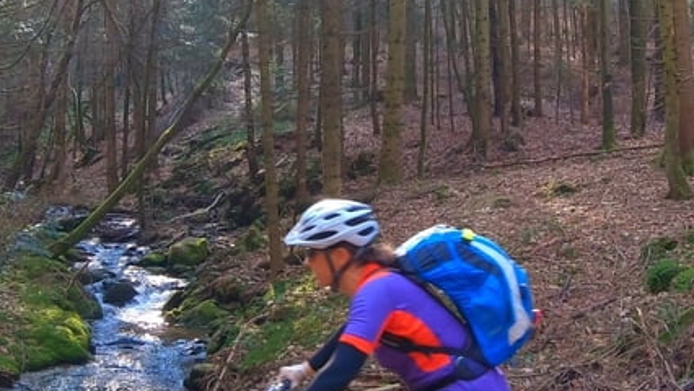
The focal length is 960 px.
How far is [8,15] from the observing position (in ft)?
75.7

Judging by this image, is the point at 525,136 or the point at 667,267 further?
the point at 525,136

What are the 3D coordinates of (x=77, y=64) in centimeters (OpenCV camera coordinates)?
(-869, -423, 3041)

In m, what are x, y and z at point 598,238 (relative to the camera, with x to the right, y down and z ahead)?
(3.16, 0.53, 12.31)

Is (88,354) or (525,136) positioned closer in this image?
(88,354)

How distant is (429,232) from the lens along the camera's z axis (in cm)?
399

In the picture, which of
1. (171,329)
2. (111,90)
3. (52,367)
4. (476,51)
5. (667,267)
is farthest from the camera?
(111,90)

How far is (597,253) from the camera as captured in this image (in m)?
11.8

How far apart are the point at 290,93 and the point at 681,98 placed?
19984 mm

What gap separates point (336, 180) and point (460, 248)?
523 inches

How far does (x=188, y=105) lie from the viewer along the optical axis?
61.4 feet

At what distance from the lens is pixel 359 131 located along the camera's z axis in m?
26.7

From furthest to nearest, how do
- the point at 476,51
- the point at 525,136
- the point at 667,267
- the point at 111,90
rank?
the point at 111,90
the point at 525,136
the point at 476,51
the point at 667,267

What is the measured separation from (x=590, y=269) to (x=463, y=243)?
7815 millimetres

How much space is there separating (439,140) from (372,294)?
20814 mm

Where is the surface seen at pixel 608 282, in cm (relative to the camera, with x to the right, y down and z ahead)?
(283, 94, 1063)

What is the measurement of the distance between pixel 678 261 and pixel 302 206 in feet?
30.2

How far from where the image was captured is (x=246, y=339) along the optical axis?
12.6 metres

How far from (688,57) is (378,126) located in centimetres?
1258

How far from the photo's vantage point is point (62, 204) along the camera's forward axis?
25682 millimetres

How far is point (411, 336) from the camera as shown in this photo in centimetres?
381

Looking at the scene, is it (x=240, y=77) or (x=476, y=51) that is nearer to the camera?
(x=476, y=51)

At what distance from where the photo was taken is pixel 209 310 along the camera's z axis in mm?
15686
